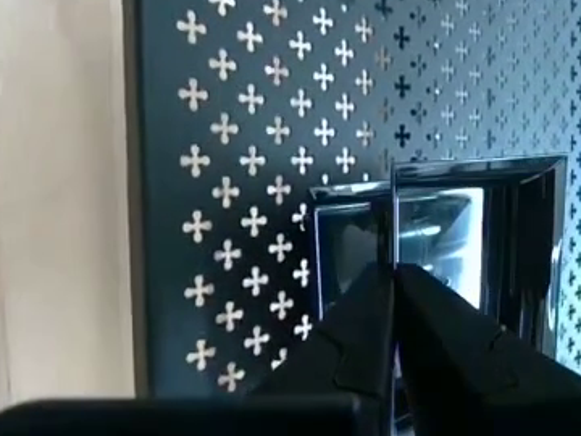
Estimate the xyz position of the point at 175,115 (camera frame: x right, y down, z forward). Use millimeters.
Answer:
(-26, -24, 124)

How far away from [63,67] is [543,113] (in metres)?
0.209

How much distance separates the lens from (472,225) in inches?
5.29

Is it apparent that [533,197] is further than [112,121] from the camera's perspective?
No

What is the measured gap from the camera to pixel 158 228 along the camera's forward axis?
4.94 inches

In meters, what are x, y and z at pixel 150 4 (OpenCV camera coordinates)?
(-0.031, -0.048, 0.119)

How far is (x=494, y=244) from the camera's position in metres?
0.137

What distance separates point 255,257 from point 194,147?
33 mm

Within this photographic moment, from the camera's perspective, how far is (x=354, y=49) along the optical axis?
15.1 centimetres

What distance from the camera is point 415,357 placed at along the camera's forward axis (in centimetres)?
8.3

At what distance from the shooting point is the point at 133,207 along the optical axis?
0.128 meters

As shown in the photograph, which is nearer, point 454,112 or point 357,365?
point 357,365

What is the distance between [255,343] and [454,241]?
0.193 ft

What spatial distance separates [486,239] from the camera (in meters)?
0.136

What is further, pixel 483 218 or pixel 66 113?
pixel 66 113

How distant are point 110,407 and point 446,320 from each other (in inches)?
2.07

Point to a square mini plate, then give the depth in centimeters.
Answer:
(459, 251), 13.5 centimeters

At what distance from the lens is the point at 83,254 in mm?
249
